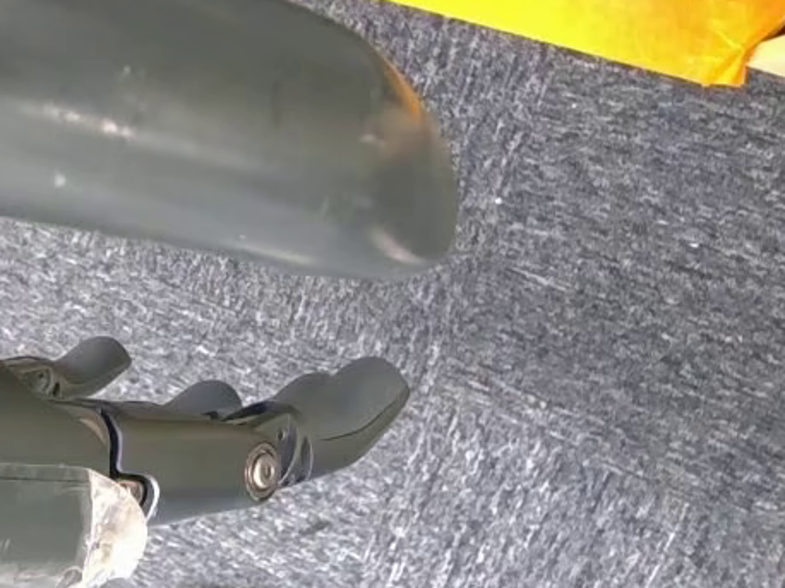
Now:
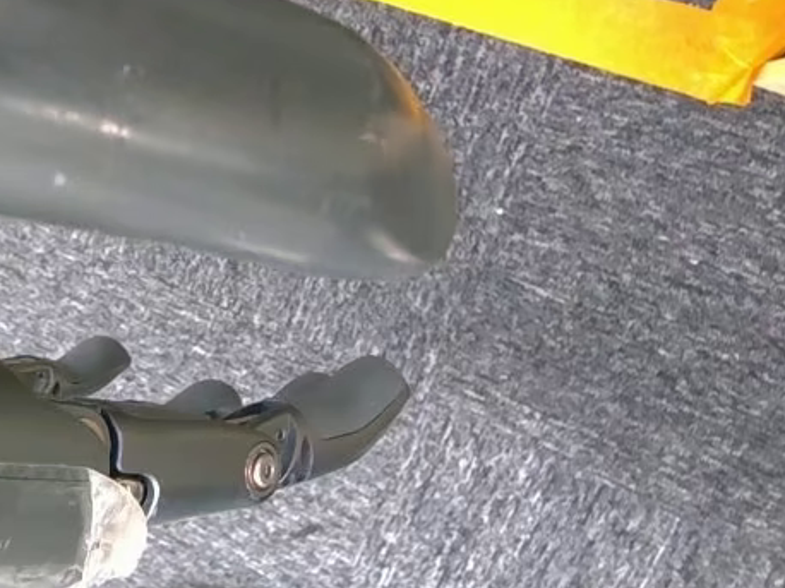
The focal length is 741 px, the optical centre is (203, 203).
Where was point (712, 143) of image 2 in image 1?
[707, 125]
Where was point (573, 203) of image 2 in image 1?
[571, 190]
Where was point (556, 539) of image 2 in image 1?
[565, 528]
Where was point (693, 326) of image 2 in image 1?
[695, 310]
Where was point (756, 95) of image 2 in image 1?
[750, 76]
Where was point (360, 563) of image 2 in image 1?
[370, 558]
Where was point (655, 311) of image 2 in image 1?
[657, 295]
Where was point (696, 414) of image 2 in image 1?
[702, 397]
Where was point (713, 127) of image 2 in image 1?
[709, 110]
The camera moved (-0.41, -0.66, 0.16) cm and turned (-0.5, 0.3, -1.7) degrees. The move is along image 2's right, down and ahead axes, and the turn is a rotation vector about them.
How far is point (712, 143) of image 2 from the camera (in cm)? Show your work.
Same point in image 1: (707, 125)
Lens distortion: small
Corrected for the turn = (707, 125) rotated by (0.5, -0.3, 1.7) degrees = (704, 134)
Shift in y = 134 - 143 = -9 px, too small to triangulate
Depth by eye: about 51.4 cm
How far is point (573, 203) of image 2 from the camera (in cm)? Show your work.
Same point in image 1: (571, 190)
Lens distortion: small
Corrected for the turn = (571, 190) rotated by (0.5, -0.3, 1.7) degrees = (567, 194)
Shift in y = 194 - 203 = -9 px, too small to triangulate
Depth by eye: about 55.3 cm
